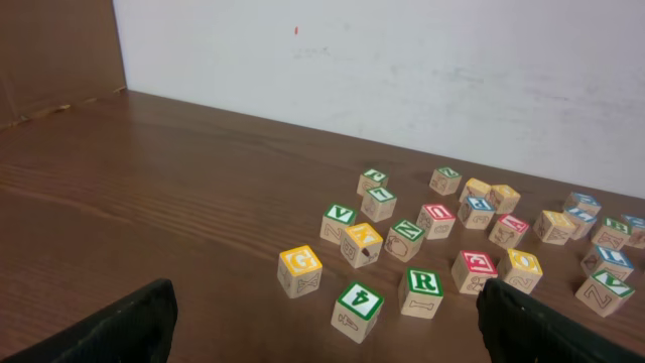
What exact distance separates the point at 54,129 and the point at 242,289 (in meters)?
0.429

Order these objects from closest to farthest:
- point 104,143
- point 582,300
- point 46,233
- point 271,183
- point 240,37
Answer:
point 46,233, point 582,300, point 271,183, point 104,143, point 240,37

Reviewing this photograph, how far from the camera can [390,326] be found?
28.2 centimetres

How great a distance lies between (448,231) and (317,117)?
33.7 centimetres

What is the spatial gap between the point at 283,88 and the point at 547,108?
454mm

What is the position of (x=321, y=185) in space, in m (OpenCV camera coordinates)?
(-0.004, 0.004, 0.461)

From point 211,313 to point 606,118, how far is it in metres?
0.643

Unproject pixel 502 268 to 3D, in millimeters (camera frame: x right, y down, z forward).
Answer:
(189, 93, 347)

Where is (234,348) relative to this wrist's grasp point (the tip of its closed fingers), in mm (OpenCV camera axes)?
(-67, 92, 151)

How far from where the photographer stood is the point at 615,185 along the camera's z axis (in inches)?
22.54

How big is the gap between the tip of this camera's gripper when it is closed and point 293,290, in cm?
20.2

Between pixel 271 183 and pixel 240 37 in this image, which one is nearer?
pixel 271 183

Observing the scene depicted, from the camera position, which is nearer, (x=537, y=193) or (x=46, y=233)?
(x=46, y=233)

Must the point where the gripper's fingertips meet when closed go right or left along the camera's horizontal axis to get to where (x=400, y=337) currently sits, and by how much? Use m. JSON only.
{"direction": "right", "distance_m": 0.065}

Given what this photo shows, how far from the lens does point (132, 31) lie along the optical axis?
2.033 feet

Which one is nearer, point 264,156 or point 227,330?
point 227,330

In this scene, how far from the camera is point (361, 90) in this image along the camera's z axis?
584 mm

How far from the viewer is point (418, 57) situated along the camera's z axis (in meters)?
0.540

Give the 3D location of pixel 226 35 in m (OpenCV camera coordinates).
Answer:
(-0.178, -0.263, 0.587)

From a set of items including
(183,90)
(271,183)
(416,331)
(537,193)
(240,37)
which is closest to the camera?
(416,331)

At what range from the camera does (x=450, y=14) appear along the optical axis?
50.2 centimetres

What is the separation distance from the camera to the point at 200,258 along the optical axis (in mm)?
316

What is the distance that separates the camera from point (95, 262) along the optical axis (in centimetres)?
29.4

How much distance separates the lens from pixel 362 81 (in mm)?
576

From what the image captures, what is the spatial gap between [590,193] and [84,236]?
73.9cm

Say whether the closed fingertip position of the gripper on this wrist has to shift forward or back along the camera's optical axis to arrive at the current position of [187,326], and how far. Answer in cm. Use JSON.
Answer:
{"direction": "forward", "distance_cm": 16.0}

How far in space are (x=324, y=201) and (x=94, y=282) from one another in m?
0.255
